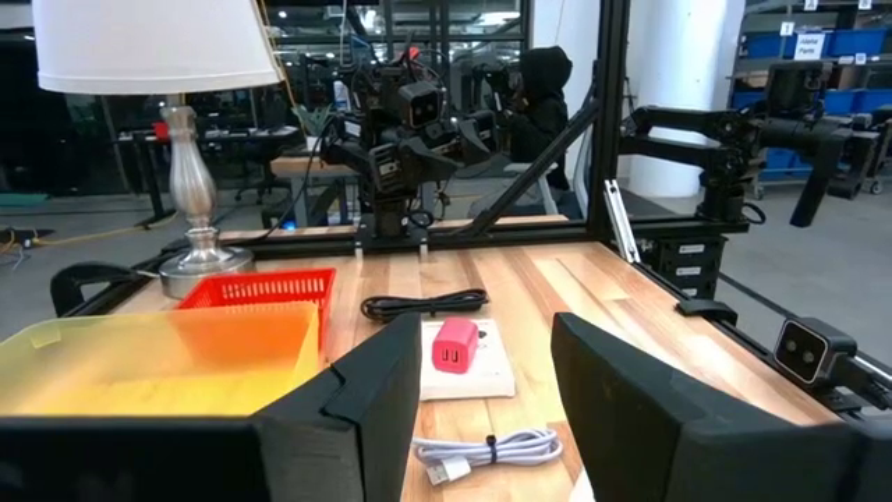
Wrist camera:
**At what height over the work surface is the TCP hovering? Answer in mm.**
198

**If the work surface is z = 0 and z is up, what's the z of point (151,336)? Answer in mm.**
44

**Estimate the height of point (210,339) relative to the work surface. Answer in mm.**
35

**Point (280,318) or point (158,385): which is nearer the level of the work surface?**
point (158,385)

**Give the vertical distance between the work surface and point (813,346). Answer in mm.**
43

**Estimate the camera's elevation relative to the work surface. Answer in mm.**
254

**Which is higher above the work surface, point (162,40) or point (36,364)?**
point (162,40)

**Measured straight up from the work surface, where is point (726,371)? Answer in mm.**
0

